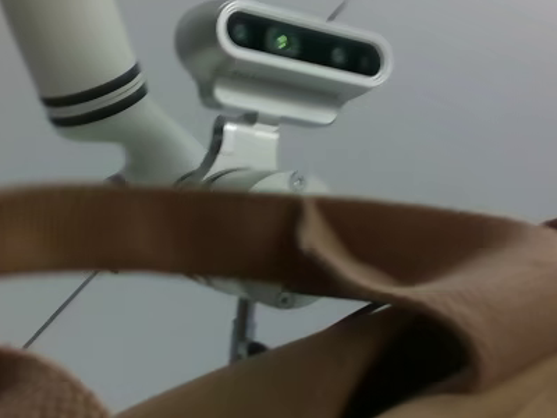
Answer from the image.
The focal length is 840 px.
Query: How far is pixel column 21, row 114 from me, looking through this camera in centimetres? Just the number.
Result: 83.3
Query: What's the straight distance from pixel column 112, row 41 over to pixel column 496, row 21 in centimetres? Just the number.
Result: 58.7
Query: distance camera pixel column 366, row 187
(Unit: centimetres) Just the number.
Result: 91.6
